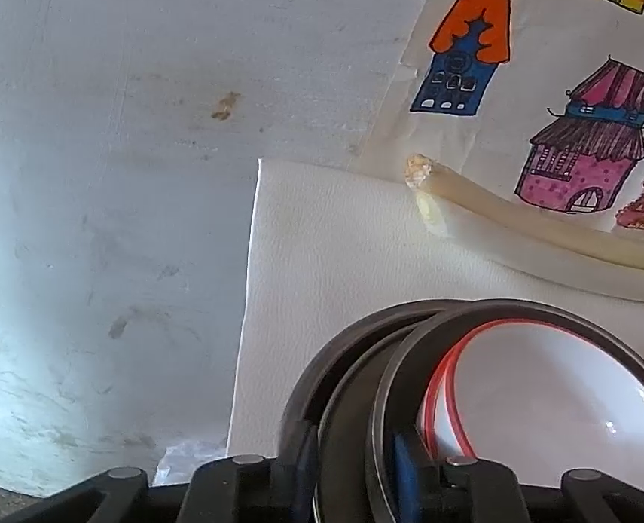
In the comparison between the spot at pixel [132, 301] and the spot at pixel [510, 481], the closer to the camera is the spot at pixel [510, 481].
From the spot at pixel [441, 233] to the spot at pixel [434, 366] it is 14.2 cm.
Seen from the camera, the spot at pixel [434, 366] lies at a depth of 15.6 cm.
